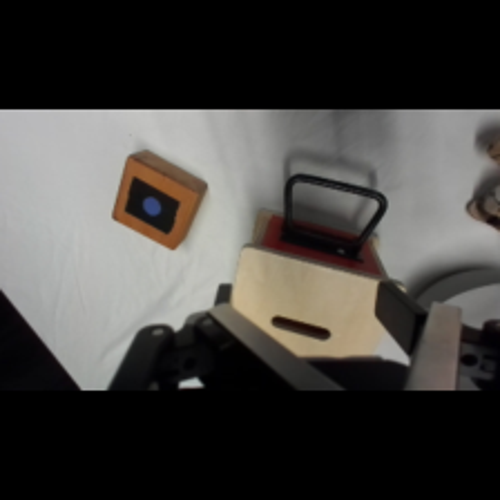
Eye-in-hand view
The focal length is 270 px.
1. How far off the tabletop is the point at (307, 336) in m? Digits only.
0.115
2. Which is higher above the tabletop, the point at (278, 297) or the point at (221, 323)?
point at (221, 323)
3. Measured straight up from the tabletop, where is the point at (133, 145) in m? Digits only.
0.000
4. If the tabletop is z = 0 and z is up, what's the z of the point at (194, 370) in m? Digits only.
0.262
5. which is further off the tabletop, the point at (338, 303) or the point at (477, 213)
point at (338, 303)
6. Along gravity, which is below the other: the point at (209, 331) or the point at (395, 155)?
point at (395, 155)
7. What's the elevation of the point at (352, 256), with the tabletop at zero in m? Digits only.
0.071
